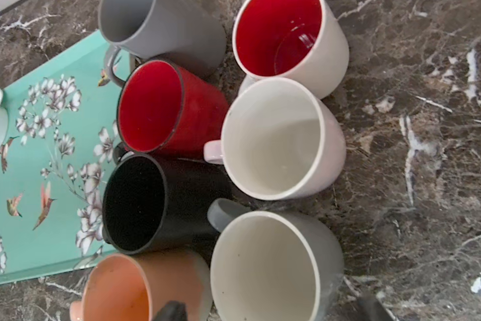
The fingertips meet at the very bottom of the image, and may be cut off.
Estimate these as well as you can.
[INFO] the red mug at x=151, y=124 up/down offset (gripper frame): Down: 7 cm.
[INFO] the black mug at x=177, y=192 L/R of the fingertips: Left.
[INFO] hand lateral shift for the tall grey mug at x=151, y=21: Left: 10 cm.
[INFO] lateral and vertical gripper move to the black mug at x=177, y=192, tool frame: Left: 8 cm, then down: 9 cm.
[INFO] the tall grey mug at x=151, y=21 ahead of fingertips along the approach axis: 25 cm.
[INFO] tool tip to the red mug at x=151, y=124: 30 cm.
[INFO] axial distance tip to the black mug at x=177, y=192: 17 cm.
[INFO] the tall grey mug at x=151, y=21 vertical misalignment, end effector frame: Up: 3 cm.
